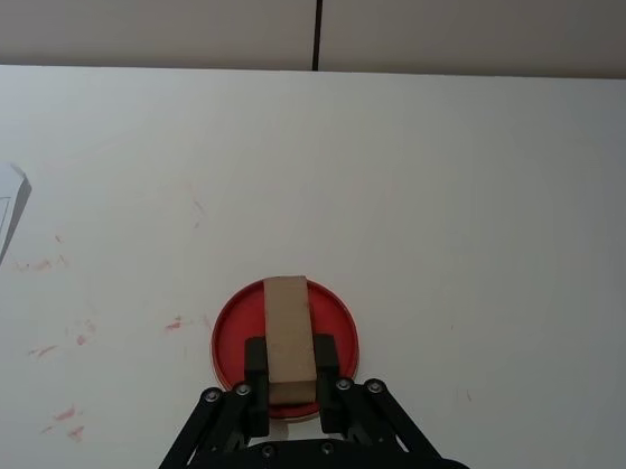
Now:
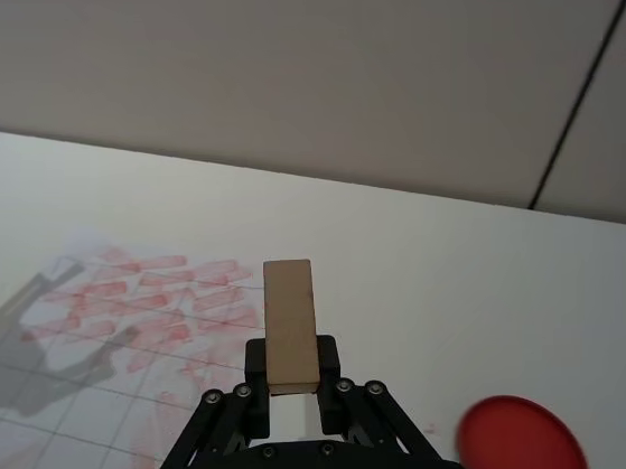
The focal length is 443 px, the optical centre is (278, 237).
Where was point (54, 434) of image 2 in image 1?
out of view
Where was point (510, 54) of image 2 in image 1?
out of view
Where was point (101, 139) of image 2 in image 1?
out of view
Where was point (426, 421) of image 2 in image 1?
[180, 321]
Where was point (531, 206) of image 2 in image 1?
[318, 67]
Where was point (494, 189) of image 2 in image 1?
[275, 50]
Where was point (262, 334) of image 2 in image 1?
out of view
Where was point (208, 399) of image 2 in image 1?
on the gripper
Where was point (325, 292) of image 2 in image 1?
[66, 193]
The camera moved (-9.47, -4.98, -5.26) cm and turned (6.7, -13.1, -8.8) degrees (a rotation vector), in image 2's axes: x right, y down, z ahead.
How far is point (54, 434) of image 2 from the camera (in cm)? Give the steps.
Same point in image 1: out of view, so can't triangulate
Depth by eye ≈ 27.5 cm
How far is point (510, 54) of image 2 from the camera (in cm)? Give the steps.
Same point in image 1: out of view, so can't triangulate
Depth by eye ≈ 29.4 cm
